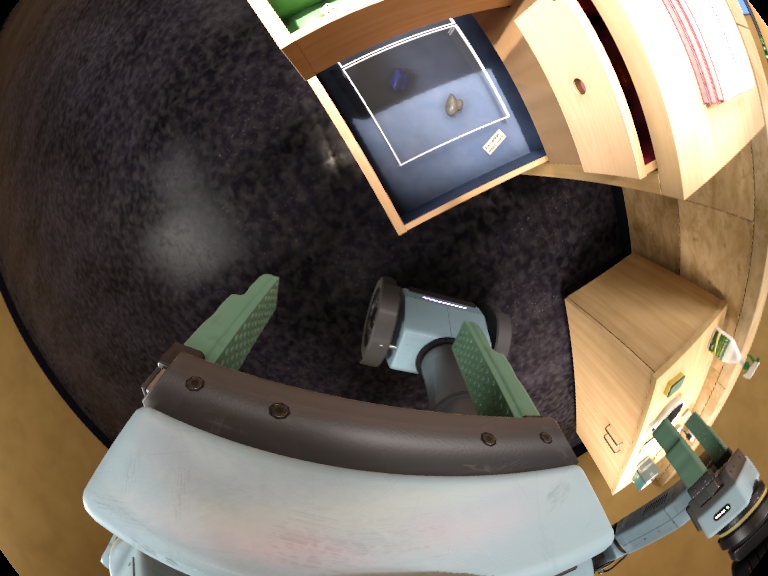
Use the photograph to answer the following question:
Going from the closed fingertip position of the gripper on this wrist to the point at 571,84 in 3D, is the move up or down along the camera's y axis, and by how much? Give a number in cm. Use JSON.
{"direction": "up", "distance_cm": 26.0}

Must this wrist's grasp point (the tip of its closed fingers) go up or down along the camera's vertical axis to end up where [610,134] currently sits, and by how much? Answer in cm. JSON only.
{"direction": "up", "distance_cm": 19.1}

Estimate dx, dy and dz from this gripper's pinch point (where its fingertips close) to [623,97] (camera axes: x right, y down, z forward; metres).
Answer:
(0.261, -0.216, 0.016)

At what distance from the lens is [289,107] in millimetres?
912

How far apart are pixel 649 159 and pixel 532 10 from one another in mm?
226

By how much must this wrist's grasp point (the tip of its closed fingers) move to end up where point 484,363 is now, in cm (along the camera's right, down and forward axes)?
(5.4, 2.0, -3.1)

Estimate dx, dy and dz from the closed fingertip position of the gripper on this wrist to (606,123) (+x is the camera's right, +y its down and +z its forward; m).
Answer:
(0.260, -0.202, 0.056)

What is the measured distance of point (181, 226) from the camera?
107.0 centimetres

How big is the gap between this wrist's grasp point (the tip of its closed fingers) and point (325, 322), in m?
1.18

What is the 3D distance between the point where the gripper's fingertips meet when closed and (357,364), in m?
1.31

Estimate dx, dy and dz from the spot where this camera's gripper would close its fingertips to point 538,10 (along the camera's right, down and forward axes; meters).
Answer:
(0.185, -0.334, 0.019)

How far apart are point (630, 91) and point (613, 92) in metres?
0.19

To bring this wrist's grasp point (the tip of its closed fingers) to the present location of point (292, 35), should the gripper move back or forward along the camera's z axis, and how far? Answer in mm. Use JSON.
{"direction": "forward", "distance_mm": 27}

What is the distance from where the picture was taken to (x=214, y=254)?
3.724 ft

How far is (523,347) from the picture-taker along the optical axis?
1407mm

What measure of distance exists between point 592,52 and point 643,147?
17.6cm

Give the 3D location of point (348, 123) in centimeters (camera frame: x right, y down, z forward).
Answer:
(-7.1, -32.8, 48.9)

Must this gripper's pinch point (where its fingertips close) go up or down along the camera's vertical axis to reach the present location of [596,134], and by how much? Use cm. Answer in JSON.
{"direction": "up", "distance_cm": 20.2}

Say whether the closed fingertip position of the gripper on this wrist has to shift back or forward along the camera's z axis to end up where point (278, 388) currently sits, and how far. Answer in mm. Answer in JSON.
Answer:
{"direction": "back", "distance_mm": 93}

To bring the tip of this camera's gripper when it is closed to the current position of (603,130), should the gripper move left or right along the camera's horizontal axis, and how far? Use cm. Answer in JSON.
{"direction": "right", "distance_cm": 26.4}
